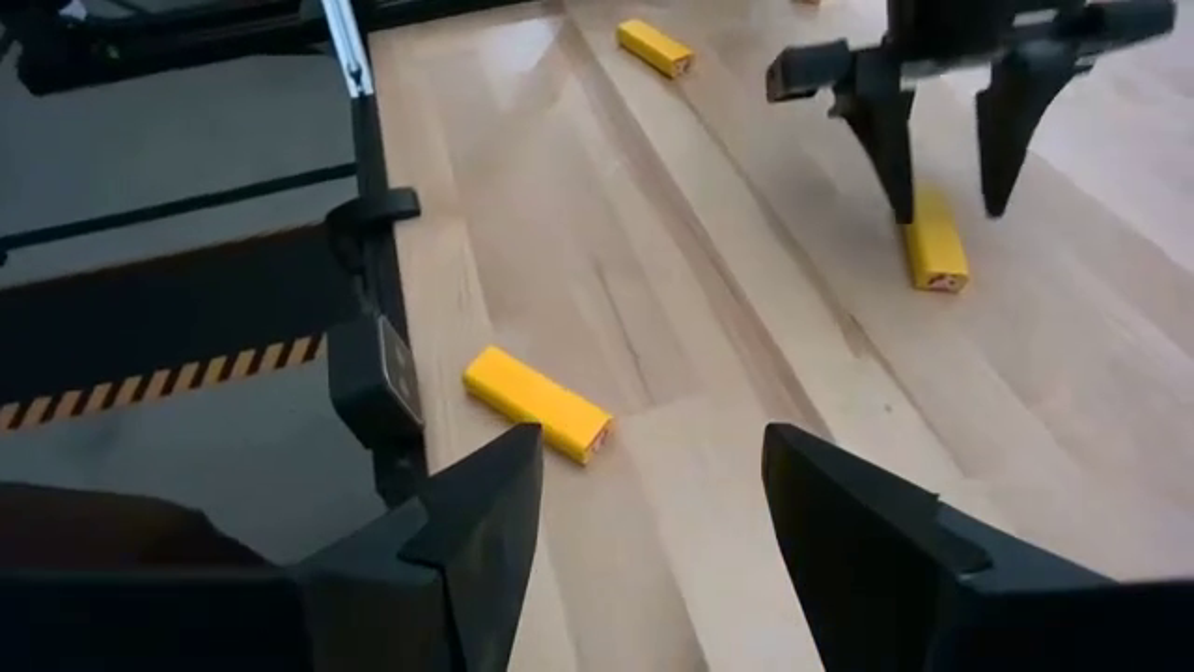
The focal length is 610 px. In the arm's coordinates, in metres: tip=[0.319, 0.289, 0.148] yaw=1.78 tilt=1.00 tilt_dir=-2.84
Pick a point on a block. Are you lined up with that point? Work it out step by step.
Block: pixel (525, 394)
Going straight down, the gripper lands at: (679, 624)
Gap right in the picture ~ -0.065 m
Gap up in the picture ~ 0.099 m
Picture right, in the arm's axes = (cos(yaw), sin(yaw)) = (cos(1.78), sin(1.78)) = (-0.208, 0.978)
Picture up, in the arm's axes = (-sin(yaw), cos(yaw)) = (-0.978, -0.208)
Move = gap right * picture right + gap up * picture up = -0.065 * (-0.208, 0.978) + 0.099 * (-0.978, -0.208) = (-0.083, -0.084) m
Goal = tip + move = (0.319, 0.289) + (-0.083, -0.084) = (0.236, 0.205) m
Length of the move = sqrt((-0.083)**2 + (-0.084)**2) = 0.118 m
Lined up (within 0.02 m)? 0.118 >= 0.02, so no
